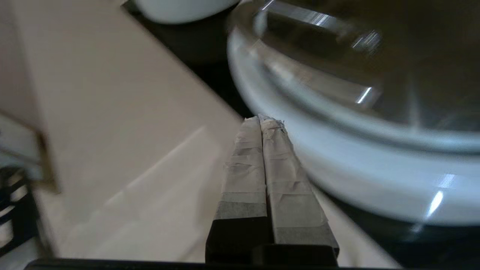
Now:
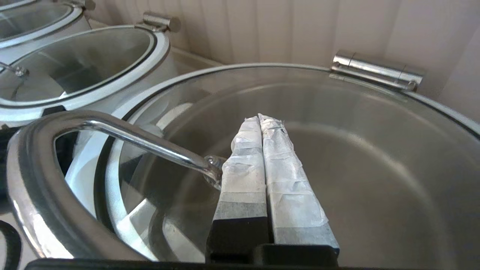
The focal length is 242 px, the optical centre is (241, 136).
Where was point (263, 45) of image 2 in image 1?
out of view
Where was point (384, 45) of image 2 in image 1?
out of view
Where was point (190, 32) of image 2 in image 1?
out of view
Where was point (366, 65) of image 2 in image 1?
out of view
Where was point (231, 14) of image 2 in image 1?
out of view
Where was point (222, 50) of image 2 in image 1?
out of view
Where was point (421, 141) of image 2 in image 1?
out of view
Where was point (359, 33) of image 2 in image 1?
out of view
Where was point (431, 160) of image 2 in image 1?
out of view
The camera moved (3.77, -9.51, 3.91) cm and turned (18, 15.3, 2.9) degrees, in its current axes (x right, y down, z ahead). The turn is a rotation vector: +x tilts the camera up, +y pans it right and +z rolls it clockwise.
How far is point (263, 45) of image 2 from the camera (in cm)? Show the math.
In image 1: out of view, so can't triangulate
Estimated depth ~ 50.0 cm
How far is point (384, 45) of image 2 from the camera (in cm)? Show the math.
In image 1: out of view, so can't triangulate
Estimated depth ~ 33.9 cm
